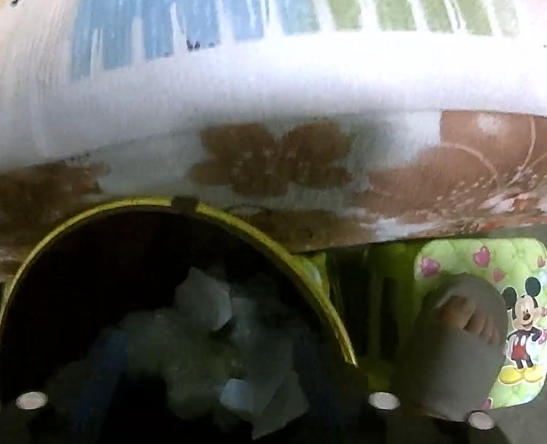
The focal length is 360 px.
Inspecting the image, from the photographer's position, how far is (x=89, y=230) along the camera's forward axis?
19.6 cm

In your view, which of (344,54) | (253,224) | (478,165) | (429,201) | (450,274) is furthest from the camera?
(450,274)

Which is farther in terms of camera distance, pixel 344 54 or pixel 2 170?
pixel 2 170

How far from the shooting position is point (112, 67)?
145 millimetres

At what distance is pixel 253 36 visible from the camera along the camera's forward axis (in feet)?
0.457

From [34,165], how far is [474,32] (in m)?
0.239

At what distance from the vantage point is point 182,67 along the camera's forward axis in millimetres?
143

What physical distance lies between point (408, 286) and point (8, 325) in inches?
16.71

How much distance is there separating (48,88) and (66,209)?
8.5 cm

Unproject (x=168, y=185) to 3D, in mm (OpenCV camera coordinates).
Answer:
(-60, -21, 198)

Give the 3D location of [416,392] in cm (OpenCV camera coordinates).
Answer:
(15.5, 16.8, 31.6)

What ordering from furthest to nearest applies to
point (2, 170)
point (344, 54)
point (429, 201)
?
point (429, 201), point (2, 170), point (344, 54)

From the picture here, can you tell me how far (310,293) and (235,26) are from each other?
126mm

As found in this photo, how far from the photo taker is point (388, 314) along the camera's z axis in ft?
1.597

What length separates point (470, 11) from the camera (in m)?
0.130

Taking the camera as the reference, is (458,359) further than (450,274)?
No

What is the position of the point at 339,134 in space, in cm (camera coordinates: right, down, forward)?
(3.2, -4.2, 16.5)

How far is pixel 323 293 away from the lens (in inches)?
6.53

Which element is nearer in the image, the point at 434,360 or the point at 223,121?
the point at 223,121

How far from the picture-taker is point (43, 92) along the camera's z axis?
149mm

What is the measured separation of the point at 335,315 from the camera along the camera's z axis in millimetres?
162

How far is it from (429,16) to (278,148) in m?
0.101

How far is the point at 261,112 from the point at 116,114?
0.068 m
